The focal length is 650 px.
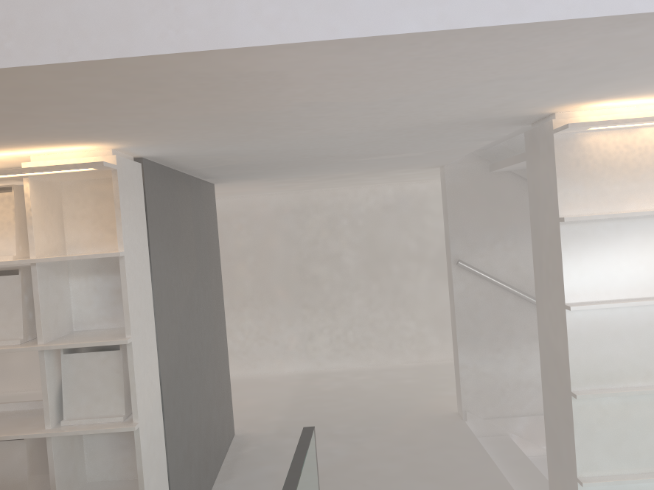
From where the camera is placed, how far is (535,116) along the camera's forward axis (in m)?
2.56

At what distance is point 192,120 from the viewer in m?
2.01

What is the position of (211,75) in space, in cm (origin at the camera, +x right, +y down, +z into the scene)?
(-26, -38, 145)

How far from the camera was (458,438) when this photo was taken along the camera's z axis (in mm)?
4328

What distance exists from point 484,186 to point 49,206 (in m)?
3.05

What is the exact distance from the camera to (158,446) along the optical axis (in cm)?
273

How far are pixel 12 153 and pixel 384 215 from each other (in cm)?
457

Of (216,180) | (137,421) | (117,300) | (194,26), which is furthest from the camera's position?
(216,180)

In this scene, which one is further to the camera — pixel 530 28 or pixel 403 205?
pixel 403 205

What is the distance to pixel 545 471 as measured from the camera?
4.39 m

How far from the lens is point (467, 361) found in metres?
4.71

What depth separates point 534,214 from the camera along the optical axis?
2.76m

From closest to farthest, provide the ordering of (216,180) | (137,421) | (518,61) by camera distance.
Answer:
(518,61)
(137,421)
(216,180)

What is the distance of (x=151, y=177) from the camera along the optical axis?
2.94 m

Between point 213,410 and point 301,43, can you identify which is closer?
point 301,43

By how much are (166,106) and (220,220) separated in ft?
16.0

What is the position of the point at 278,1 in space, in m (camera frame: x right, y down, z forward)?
(-0.09, -0.47, 1.25)

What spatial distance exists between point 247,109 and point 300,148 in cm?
107

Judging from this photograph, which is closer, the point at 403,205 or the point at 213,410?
the point at 213,410

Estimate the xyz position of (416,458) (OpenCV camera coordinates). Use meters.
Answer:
(0.55, 1.31, 4.02)

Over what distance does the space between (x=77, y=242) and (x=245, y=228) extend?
3854 millimetres

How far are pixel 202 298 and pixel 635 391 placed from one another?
240cm

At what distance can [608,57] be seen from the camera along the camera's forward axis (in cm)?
161
